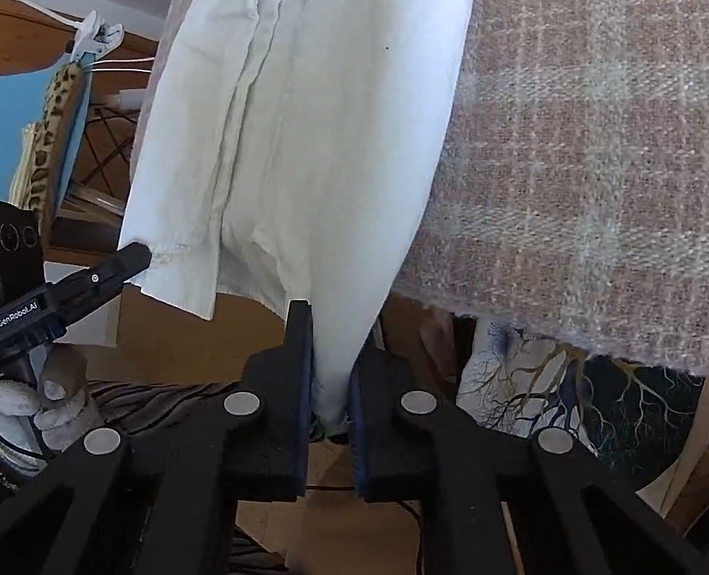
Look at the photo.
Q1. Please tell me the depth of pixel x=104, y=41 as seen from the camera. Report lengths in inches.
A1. 22.8 in

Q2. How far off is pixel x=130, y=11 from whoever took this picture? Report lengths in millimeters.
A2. 1262 mm

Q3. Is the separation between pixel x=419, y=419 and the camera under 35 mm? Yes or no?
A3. No

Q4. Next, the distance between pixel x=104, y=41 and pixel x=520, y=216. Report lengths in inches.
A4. 30.0 in

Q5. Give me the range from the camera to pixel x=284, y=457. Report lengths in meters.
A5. 0.073 m

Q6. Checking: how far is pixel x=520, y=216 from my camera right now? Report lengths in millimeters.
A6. 112 mm

